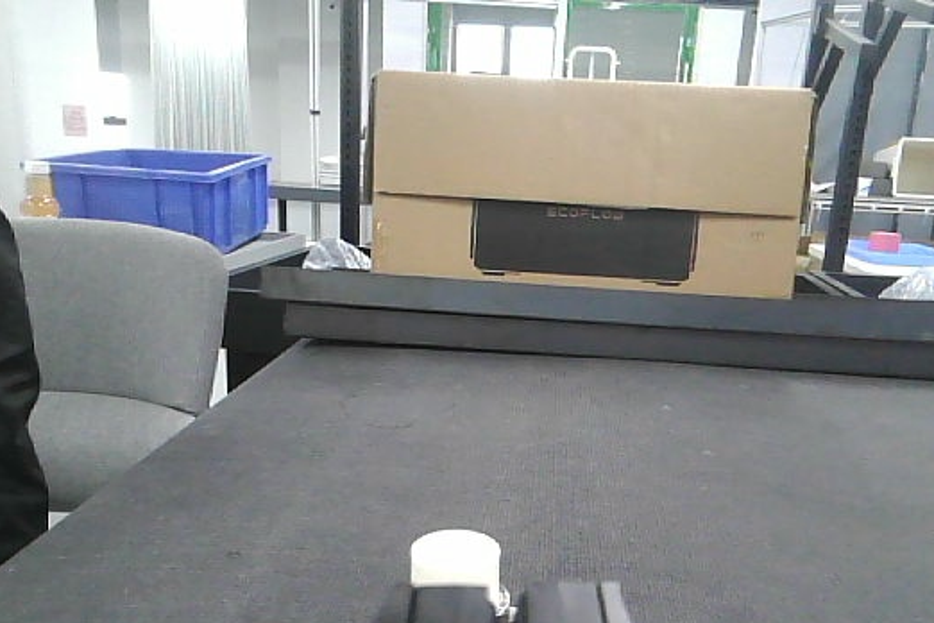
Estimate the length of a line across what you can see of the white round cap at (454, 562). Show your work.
Actual span ≈ 3.5 cm
Endpoints: (409, 549), (500, 576)
Span in pixels = √((500 − 409)² + (576 − 549)²) = 95 px
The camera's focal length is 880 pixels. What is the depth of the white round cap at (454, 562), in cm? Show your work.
Depth = focal length × actual span / span in pixels = 880 × 3.5 / 95 = 32.4 cm
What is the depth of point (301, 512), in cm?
54.6
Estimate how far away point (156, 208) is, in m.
1.41
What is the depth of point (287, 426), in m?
0.70
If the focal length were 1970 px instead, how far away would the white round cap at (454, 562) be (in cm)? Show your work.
Depth = focal length × actual span / span in pixels = 1970 × 3.5 / 95 = 72.6 cm
